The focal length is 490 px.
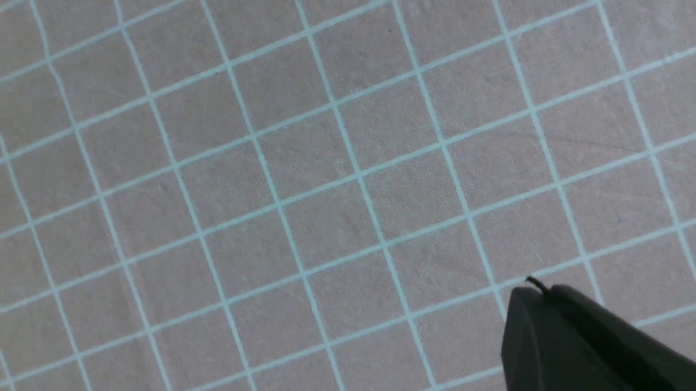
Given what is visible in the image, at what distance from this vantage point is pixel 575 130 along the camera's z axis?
25.9 cm

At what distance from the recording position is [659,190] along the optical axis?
25.6 cm

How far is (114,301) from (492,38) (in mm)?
261

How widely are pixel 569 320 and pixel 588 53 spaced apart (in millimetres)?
205

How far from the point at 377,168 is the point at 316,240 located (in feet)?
0.17

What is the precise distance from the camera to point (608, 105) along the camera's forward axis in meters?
0.26

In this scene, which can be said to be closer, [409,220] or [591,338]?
[591,338]

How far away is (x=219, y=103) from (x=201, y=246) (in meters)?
0.08

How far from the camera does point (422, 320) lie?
27.0 centimetres

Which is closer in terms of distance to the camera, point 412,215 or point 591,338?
point 591,338

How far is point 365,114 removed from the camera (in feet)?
0.89

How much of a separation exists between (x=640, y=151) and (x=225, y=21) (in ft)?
0.77

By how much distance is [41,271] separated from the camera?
0.29m

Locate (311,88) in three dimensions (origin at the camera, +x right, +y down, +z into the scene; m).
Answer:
(-0.022, -0.063, 0.273)

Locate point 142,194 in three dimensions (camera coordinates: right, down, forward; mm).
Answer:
(-122, -4, 287)

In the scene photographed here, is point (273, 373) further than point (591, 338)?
Yes

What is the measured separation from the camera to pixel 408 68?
26.7cm

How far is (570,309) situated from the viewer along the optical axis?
103mm

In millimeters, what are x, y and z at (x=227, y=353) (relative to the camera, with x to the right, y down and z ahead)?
(-72, 87, 283)

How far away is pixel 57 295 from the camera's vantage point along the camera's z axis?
0.966ft

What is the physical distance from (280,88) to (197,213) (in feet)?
0.28
